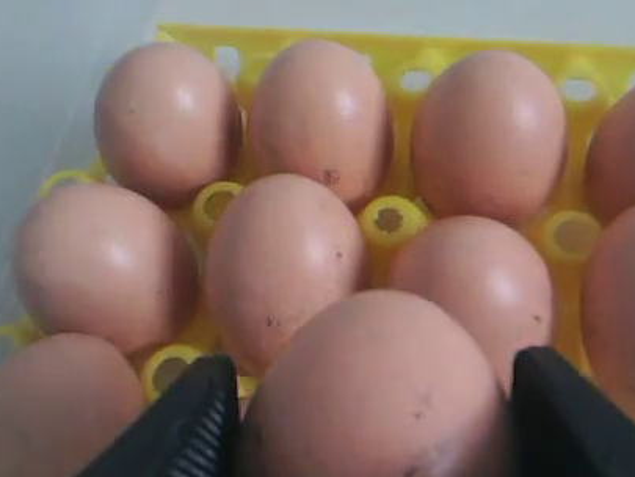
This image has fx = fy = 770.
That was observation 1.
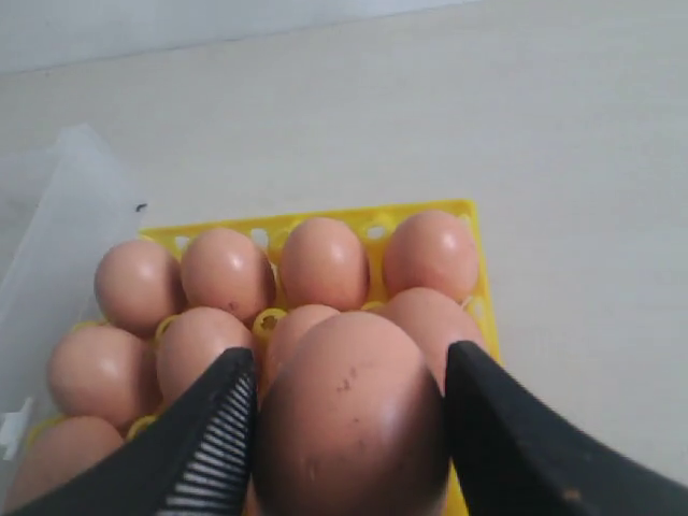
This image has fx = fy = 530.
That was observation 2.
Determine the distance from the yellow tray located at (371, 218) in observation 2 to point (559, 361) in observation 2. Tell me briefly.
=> Straight line: 11.2cm.
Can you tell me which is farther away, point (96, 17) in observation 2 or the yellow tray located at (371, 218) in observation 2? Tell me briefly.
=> I think point (96, 17) in observation 2.
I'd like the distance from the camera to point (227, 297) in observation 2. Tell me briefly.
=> 23.7cm.
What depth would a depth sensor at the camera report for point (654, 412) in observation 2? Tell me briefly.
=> Estimated at 23.0cm.
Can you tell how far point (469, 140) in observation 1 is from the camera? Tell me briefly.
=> Depth: 18.8cm.
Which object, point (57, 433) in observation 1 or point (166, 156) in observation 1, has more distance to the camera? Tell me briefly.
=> Point (166, 156) in observation 1 is the more distant one.
